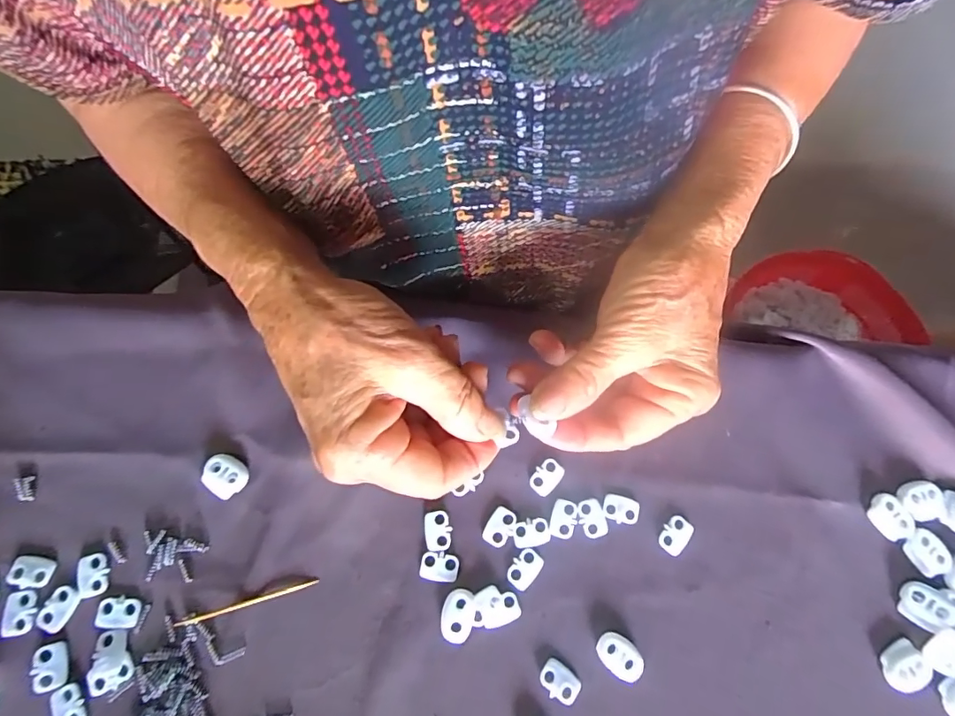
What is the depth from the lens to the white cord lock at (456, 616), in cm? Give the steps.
Edges: (462, 588), (452, 643)
Physical size across the view ≈ 2.7 cm
Size in the image = √((462 − 452)² + (643 − 588)²) = 56 px
Focal length ≈ 490 px
Depth = focal length × physical size ÷ size in the image = 490 × 2.7 ÷ 56 = 23.6 cm
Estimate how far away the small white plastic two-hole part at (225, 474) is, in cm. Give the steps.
Edges: (207, 460), (241, 491)
Physical size across the view ≈ 2.3 cm
Size in the image = √((241 − 207)² + (491 − 460)²) = 46 px
Depth = focal length × physical size ÷ size in the image = 490 × 2.3 ÷ 46 = 24.5 cm
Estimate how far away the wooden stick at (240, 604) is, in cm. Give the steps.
Edges: (173, 625), (318, 579)
Physical size across the view ≈ 7.1 cm
Size in the image = √((318 − 173)² + (625 − 579)²) = 152 px
Depth = focal length × physical size ÷ size in the image = 490 × 7.1 ÷ 152 = 22.9 cm
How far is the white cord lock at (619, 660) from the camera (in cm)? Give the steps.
Edges: (600, 636), (640, 676)
Physical size across the view ≈ 2.7 cm
Size in the image = √((640 − 600)² + (676 − 636)²) = 57 px
Depth = focal length × physical size ÷ size in the image = 490 × 2.7 ÷ 57 = 23.2 cm
